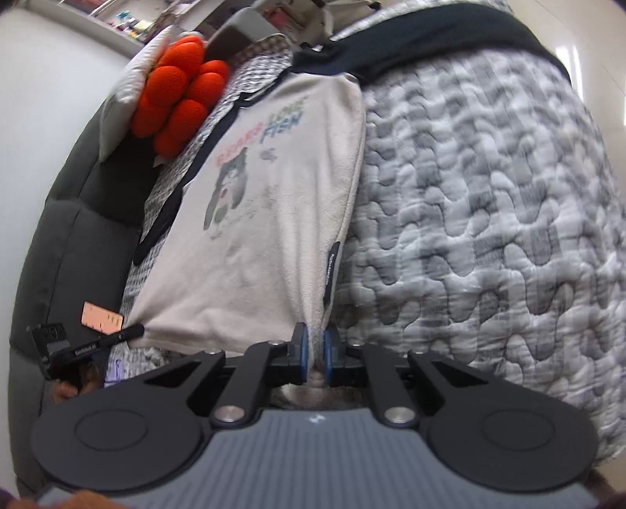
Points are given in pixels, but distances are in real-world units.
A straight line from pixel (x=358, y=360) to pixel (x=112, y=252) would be 98.5 cm long.
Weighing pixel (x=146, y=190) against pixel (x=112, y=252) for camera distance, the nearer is pixel (x=112, y=252).
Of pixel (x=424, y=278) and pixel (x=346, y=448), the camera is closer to pixel (x=346, y=448).
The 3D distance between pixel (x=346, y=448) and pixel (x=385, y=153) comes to 22.2 cm.
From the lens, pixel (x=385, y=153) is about 22.4 cm away.
